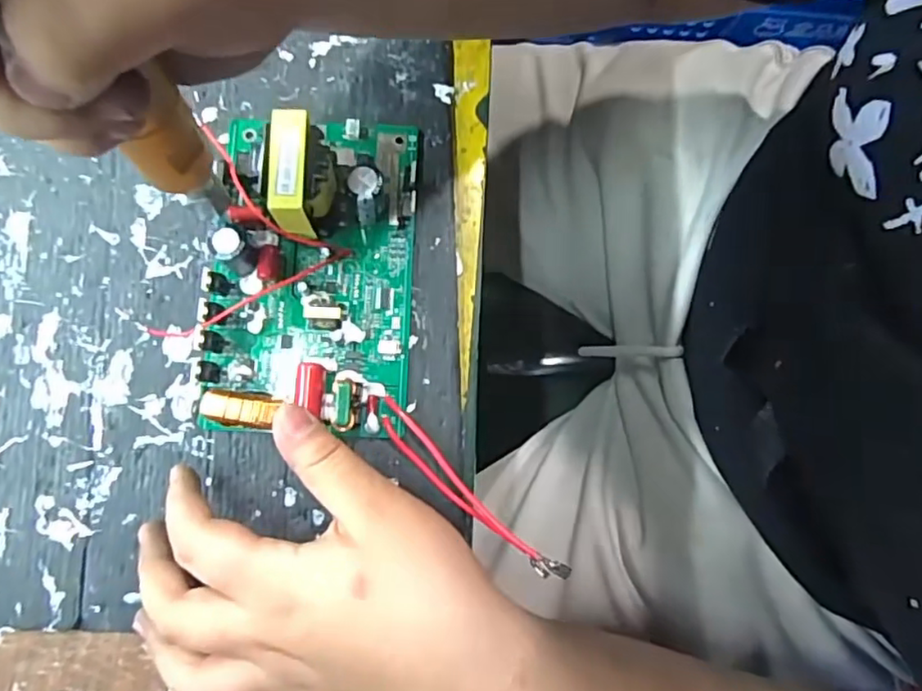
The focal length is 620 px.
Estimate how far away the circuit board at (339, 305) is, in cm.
27.2
